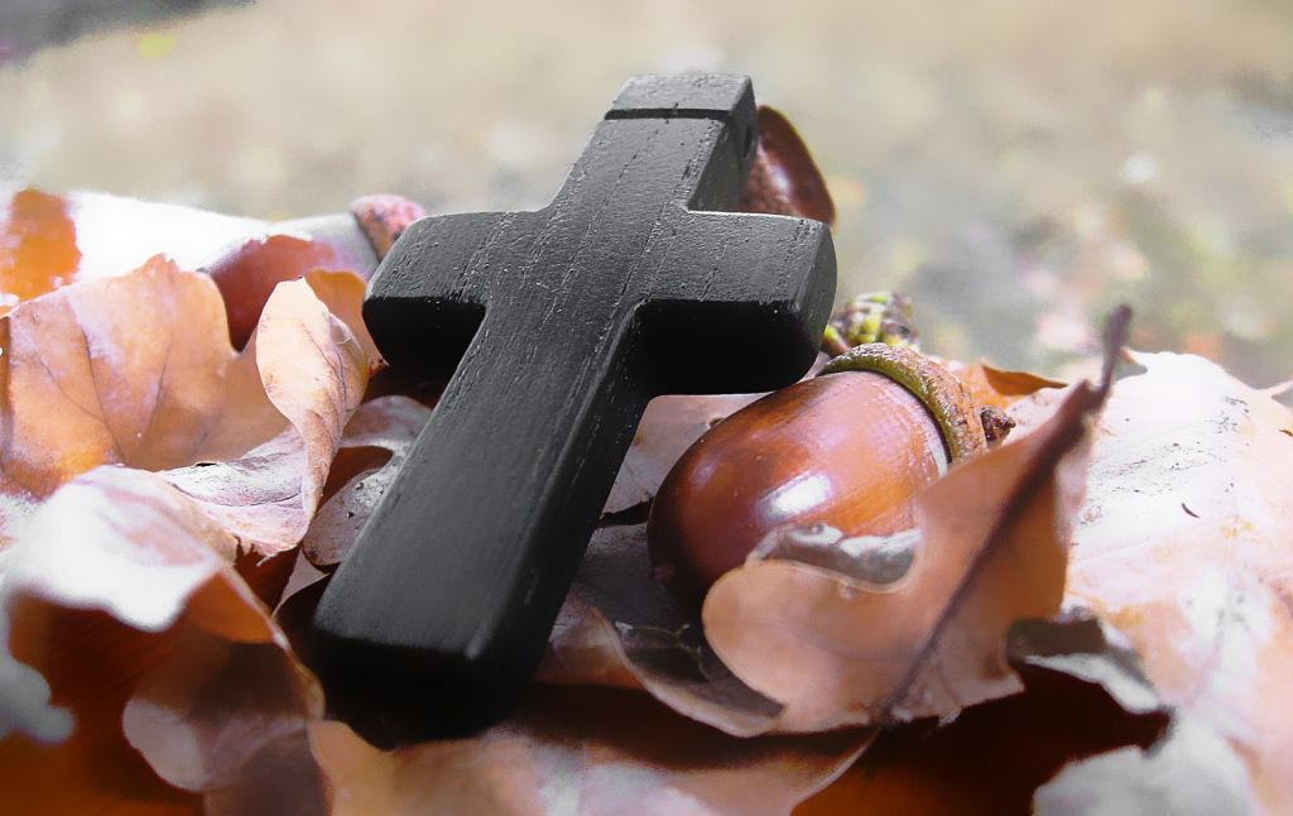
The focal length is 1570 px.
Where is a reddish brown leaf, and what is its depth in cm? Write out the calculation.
Pixel: (297, 402)
Opposite edges: (243, 540), (322, 305)
Size in the image = sqrt((322 - 243)**2 + (540 - 305)**2) = 248 px
Real size ~ 2.0 cm
Distance from the camera = focal length * real size / size in the image = 1570 * 2.0 / 248 = 12.7 cm
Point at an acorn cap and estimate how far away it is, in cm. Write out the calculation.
Pixel: (924, 390)
Opposite edges: (858, 345), (986, 440)
Size in the image = sqrt((986 - 858)**2 + (440 - 345)**2) = 159 px
Real size ~ 1.3 cm
Distance from the camera = focal length * real size / size in the image = 1570 * 1.3 / 159 = 12.8 cm
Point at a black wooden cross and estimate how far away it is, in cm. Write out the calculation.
Pixel: (556, 390)
Opposite edges: (344, 706), (748, 80)
Size in the image = sqrt((748 - 344)**2 + (706 - 80)**2) = 745 px
Real size ~ 5.9 cm
Distance from the camera = focal length * real size / size in the image = 1570 * 5.9 / 745 = 12.4 cm
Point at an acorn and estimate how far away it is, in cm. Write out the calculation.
Pixel: (812, 461)
Opposite edges: (649, 545), (965, 389)
Size in the image = sqrt((965 - 649)**2 + (545 - 389)**2) = 352 px
Real size ~ 2.7 cm
Distance from the camera = focal length * real size / size in the image = 1570 * 2.7 / 352 = 12.0 cm
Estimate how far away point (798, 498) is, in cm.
11.8
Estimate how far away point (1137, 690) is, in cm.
10.6
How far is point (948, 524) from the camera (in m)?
0.104
